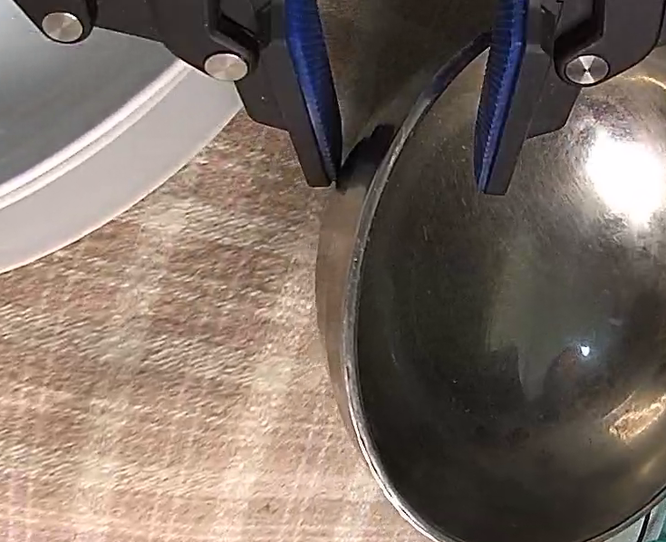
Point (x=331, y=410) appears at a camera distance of 18.0cm.
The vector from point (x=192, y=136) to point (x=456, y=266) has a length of 7.7cm.
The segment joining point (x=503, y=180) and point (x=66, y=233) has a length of 9.7cm.
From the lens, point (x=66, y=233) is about 11.9cm away.
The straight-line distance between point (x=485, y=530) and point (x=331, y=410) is 7.0cm.
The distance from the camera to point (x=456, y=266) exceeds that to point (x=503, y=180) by 4.0cm.
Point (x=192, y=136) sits 12.7cm from the camera.
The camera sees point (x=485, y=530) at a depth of 12.4cm.
